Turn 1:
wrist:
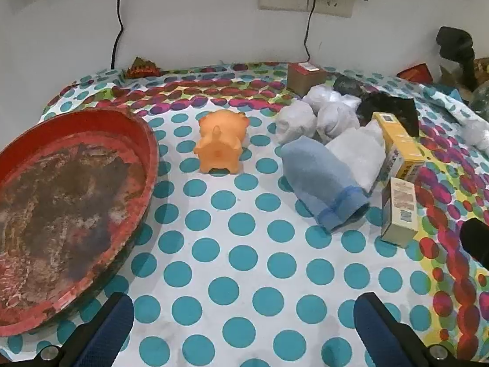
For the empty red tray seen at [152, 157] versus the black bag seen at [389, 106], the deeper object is the black bag.
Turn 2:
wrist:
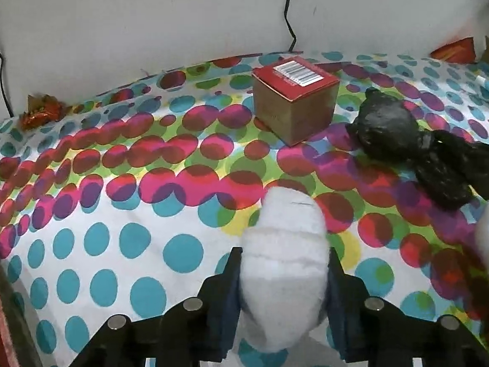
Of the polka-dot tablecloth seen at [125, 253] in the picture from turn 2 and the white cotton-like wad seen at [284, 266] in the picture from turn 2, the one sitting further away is the polka-dot tablecloth.
